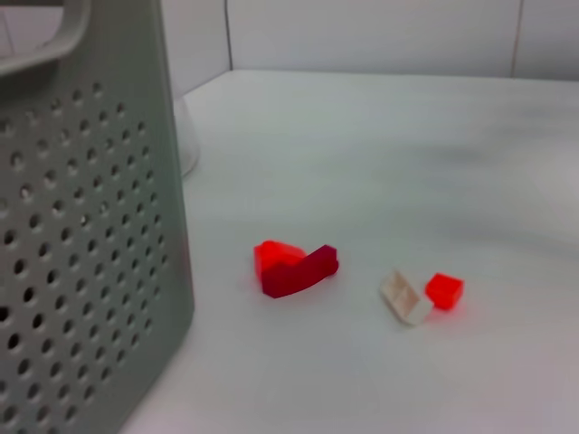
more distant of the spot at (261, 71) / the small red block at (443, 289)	the spot at (261, 71)
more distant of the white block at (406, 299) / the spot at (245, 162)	the spot at (245, 162)
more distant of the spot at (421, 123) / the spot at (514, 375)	the spot at (421, 123)
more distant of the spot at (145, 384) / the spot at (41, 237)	the spot at (145, 384)
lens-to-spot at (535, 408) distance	24 centimetres
